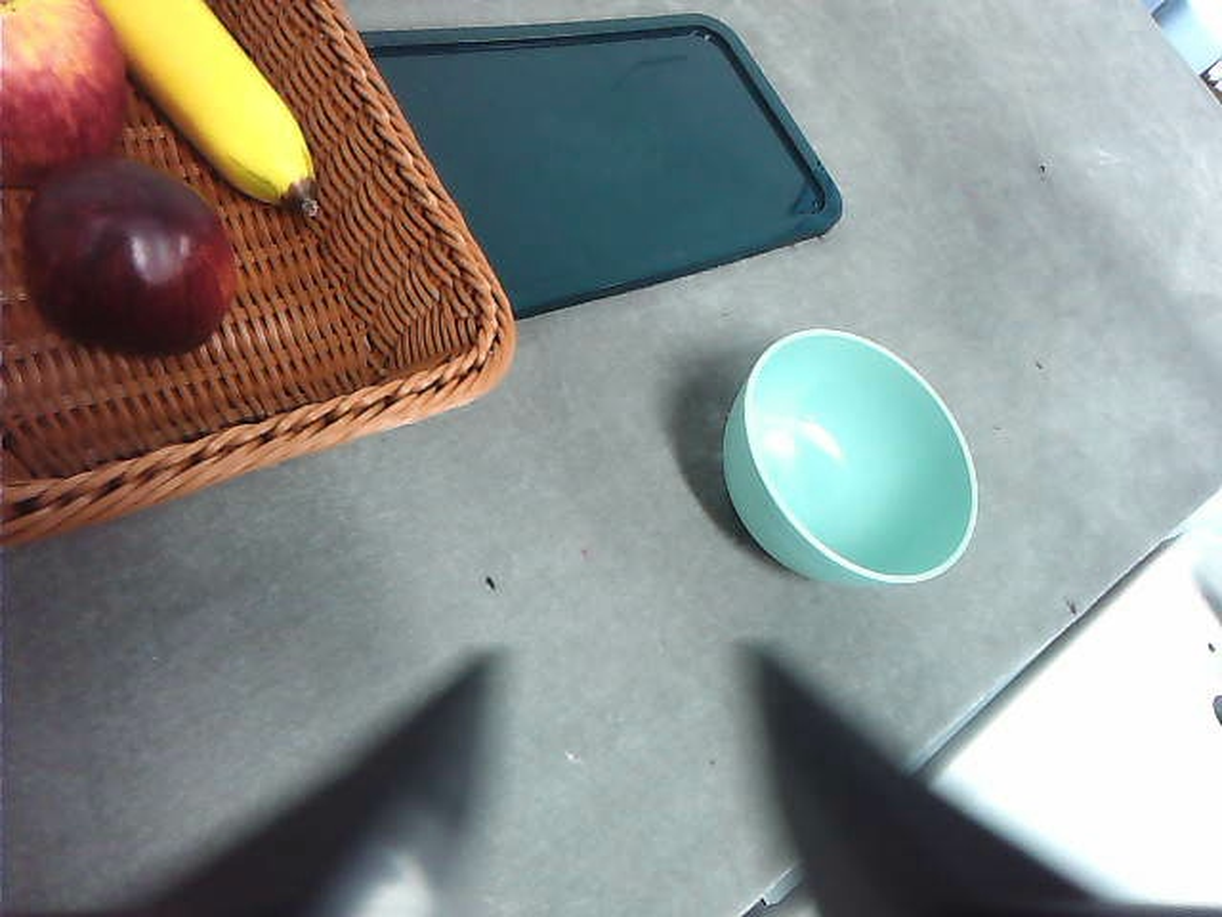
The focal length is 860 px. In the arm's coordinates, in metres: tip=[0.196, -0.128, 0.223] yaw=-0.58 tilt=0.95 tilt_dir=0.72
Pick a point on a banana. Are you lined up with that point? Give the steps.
Banana: at (184, 56)
Spot straight below the gripper: (408, 853)
Error right in the image ≈ -0.125 m
Error up in the image ≈ 0.255 m
Image right, in the arm's axes = (cos(yaw), sin(yaw)) = (cos(-0.58), sin(-0.58)) = (0.836, -0.548)
Image up, in the arm's axes = (-sin(yaw), cos(yaw)) = (0.548, 0.836)
Move = error right * image right + error up * image up = -0.125 * (0.836, -0.548) + 0.255 * (0.548, 0.836) = (0.035, 0.282) m
Target = tip + move = (0.196, -0.128) + (0.035, 0.282) = (0.231, 0.154) m
Length of the move = sqrt(0.035^2 + 0.282^2) = 0.284 m
Lined up (within 0.02 m)? 0.284 >= 0.02, so no
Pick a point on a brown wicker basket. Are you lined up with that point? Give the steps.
Brown wicker basket: at (371, 319)
Spot straight below the gripper: (408, 853)
Error right in the image ≈ -0.044 m
Error up in the image ≈ 0.191 m
Image right, in the arm's axes = (cos(yaw), sin(yaw)) = (cos(-0.58), sin(-0.58)) = (0.836, -0.548)
Image up, in the arm's axes = (-sin(yaw), cos(yaw)) = (0.548, 0.836)
Move = error right * image right + error up * image up = -0.044 * (0.836, -0.548) + 0.191 * (0.548, 0.836) = (0.068, 0.184) m
Target = tip + move = (0.196, -0.128) + (0.068, 0.184) = (0.264, 0.056) m
Length of the move = sqrt(0.068^2 + 0.184^2) = 0.196 m
Lined up (within 0.02 m)? 0.196 >= 0.02, so no
